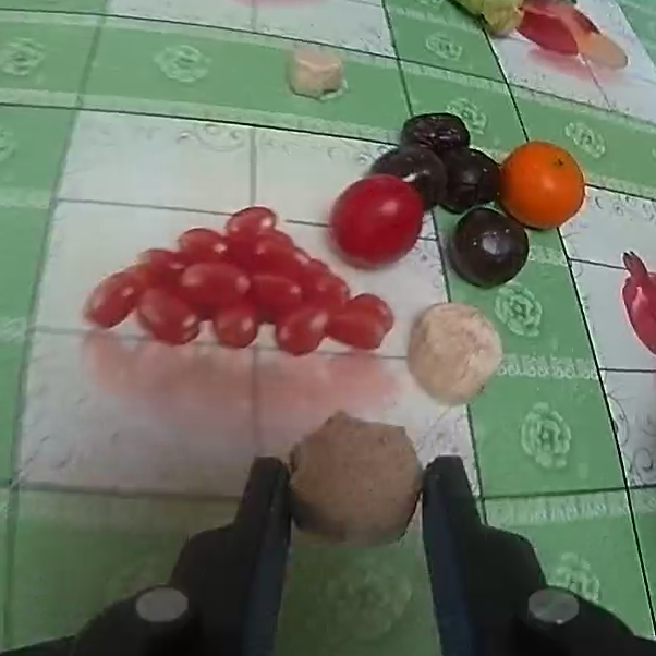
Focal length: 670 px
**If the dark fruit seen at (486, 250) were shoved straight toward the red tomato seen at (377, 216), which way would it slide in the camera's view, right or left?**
Left.

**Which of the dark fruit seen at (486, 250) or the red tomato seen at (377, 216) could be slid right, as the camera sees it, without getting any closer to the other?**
The dark fruit.

